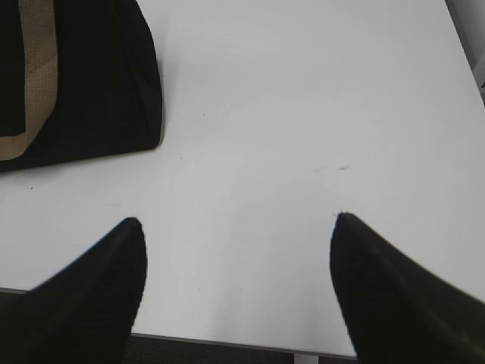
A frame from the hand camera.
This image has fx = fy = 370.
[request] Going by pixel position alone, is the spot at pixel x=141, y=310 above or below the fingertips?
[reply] below
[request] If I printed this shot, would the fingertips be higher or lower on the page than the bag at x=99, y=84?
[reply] lower
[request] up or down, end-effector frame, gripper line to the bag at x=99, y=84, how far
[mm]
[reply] 2 millimeters up
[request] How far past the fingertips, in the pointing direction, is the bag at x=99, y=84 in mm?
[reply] 243 millimeters
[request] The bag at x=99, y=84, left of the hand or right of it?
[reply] left
